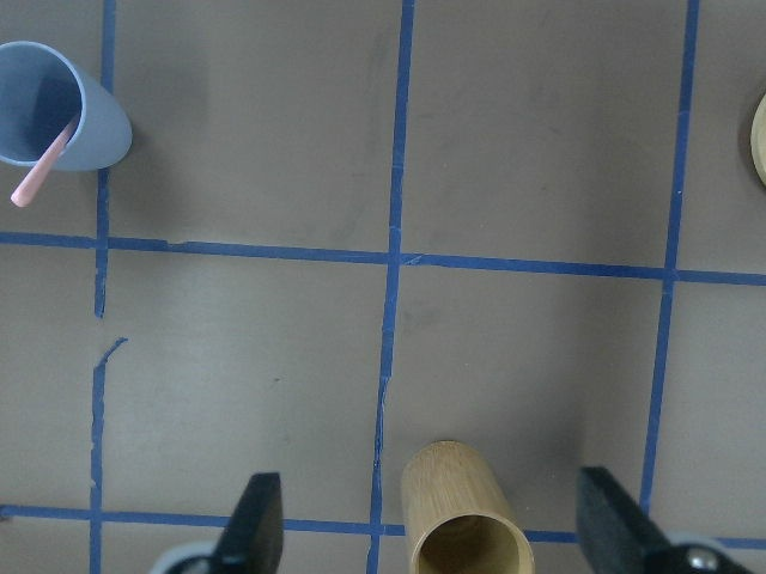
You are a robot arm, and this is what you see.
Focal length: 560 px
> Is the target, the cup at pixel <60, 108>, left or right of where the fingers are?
That's left.
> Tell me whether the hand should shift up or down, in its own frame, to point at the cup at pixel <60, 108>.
The gripper should go up.
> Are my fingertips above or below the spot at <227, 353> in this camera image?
In the camera image, the fingertips are below the spot at <227, 353>.
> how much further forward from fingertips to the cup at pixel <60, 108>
Around 29.1 cm forward.
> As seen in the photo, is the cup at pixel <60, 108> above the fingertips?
Yes.
